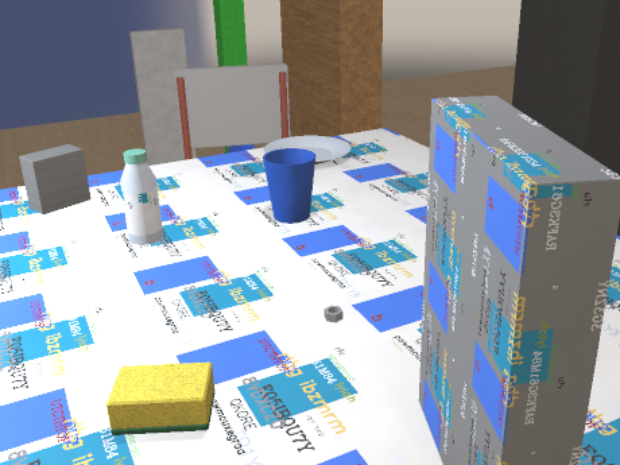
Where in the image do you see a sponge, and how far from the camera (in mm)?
(162, 398), 606 mm

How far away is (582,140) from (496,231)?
2.520 meters

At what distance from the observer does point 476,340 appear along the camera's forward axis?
1.483 ft

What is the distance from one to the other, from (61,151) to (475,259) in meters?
0.843

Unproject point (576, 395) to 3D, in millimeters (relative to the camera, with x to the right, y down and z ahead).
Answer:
(163, 100, 405)

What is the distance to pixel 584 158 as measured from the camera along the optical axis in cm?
37.9

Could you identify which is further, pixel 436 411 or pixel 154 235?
pixel 154 235

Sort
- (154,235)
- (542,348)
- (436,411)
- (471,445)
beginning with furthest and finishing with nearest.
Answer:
(154,235) > (436,411) > (471,445) > (542,348)

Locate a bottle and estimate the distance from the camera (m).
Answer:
[140,200], 0.949 m

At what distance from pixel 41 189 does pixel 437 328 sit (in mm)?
757

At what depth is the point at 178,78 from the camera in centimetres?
247.2

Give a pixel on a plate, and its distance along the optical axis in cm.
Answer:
[316, 144], 137.0 cm

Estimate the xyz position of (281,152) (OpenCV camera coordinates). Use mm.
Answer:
(-45, -125, 1048)

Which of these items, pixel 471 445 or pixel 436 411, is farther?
pixel 436 411

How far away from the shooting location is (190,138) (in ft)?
8.476

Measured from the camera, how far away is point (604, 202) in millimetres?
351

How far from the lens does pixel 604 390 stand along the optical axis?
2.119 feet

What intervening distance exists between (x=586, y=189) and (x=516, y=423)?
0.509ft

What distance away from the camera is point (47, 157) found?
107.3 centimetres

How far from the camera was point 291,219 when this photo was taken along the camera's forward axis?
1027 millimetres

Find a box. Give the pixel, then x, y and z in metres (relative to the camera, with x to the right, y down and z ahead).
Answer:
(55,178), at (-0.404, -0.086, 1.088)
